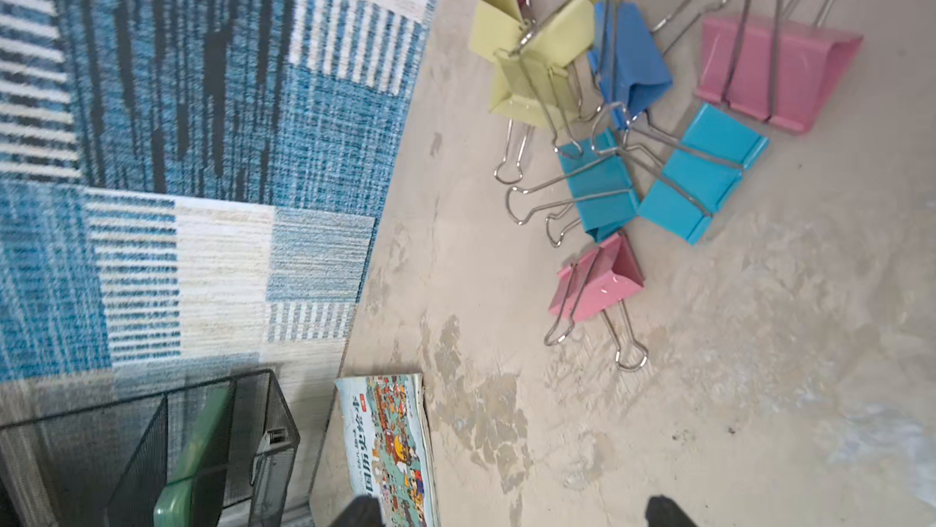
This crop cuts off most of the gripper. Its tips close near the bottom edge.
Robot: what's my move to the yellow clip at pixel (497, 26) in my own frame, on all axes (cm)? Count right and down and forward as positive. [-1.2, -11.7, 23.7]
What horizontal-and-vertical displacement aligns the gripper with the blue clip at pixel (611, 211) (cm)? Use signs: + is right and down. [5.3, -2.8]
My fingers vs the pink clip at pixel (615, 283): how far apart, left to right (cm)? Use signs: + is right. 5.4
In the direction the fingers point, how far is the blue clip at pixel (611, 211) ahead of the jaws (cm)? 15.3
